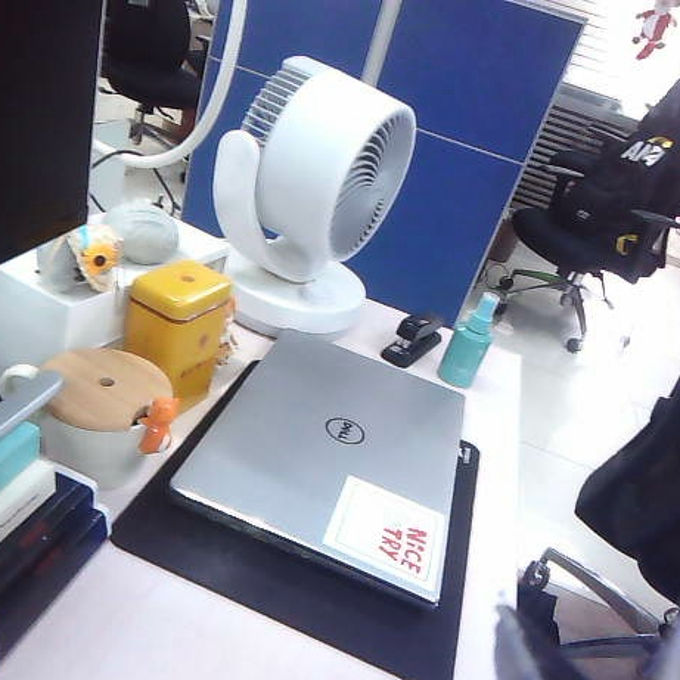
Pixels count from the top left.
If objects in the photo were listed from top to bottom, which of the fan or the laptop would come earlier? the fan
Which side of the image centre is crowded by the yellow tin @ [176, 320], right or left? left
